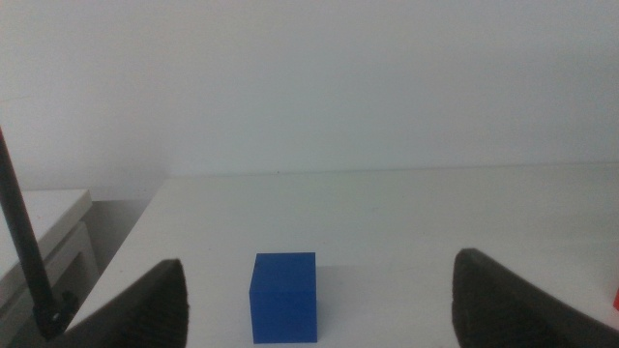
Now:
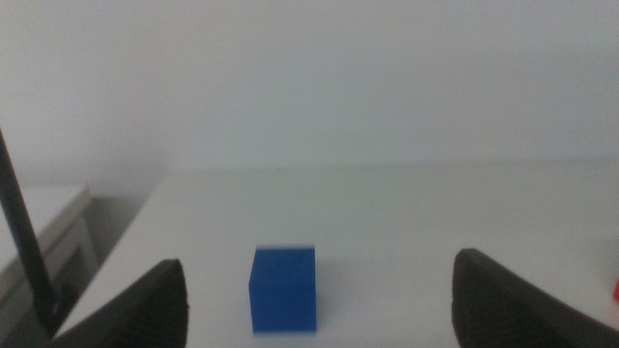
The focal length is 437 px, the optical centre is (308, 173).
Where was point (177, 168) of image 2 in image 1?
[178, 173]
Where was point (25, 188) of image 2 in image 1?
[26, 194]
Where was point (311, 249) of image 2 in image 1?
[312, 254]
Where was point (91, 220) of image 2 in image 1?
[92, 225]
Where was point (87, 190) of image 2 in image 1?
[88, 195]
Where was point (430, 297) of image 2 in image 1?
[431, 302]
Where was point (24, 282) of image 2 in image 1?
[25, 288]
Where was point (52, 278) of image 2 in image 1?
[53, 285]
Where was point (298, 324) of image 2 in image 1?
[298, 331]
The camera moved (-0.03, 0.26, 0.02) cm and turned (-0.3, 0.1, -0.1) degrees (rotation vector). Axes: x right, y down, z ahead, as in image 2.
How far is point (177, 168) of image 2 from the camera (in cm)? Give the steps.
Match in image 1: (178, 173)
Lens distortion: small
Corrected for the turn = (178, 173) rotated by (0.3, -0.1, 0.1) degrees = (177, 170)
Parallax in y = 170 - 168 = 2 px, too small to triangulate
Estimated depth: about 64.2 cm
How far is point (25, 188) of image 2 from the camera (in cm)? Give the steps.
Match in image 1: (26, 194)
Lens distortion: small
Corrected for the turn = (26, 194) rotated by (0.3, -0.1, 0.1) degrees = (25, 191)
Parallax in y = 191 - 188 = 3 px, too small to triangulate
Estimated depth: about 63.7 cm
